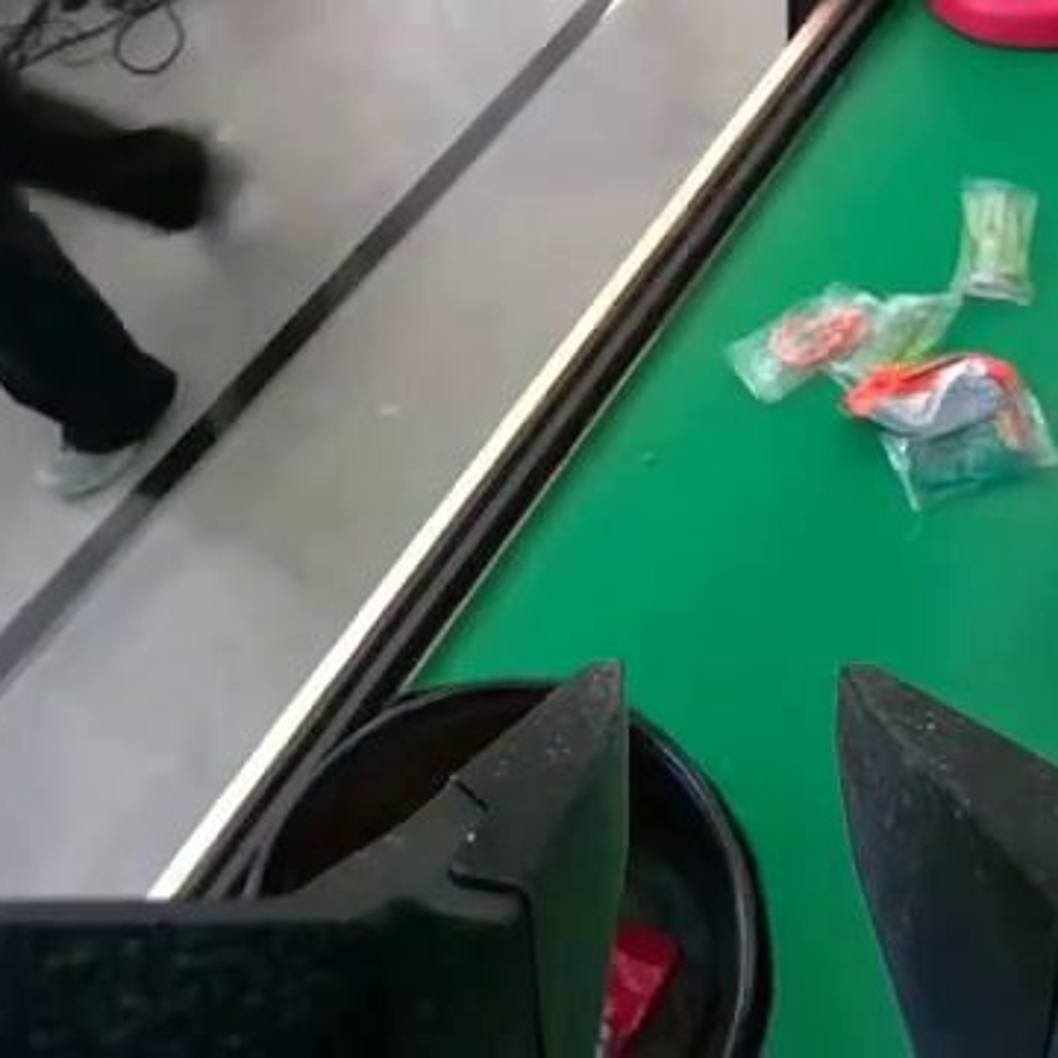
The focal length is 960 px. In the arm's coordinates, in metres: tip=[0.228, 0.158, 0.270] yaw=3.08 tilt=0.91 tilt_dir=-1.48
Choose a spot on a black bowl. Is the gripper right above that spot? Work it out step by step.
Black bowl: at (730, 953)
Spot straight below the gripper: (822, 983)
Gap right in the picture ≈ -0.022 m
Gap up in the picture ≈ -0.002 m
Picture right, in the arm's axes = (cos(yaw), sin(yaw)) = (cos(3.08), sin(3.08)) = (-0.998, 0.062)
Picture up, in the arm's axes = (-sin(yaw), cos(yaw)) = (-0.062, -0.998)
Move = gap right × picture right + gap up × picture up = -0.022 × (-0.998, 0.062) + (-0.002) × (-0.062, -0.998) = (0.022, 0.001) m
Goal = tip + move = (0.228, 0.158) + (0.022, 0.001) = (0.250, 0.159) m
Length of the move = √(0.022² + 0.001²) = 0.022 m
Lined up (within 0.02 m)? 0.022 ≥ 0.02, so no
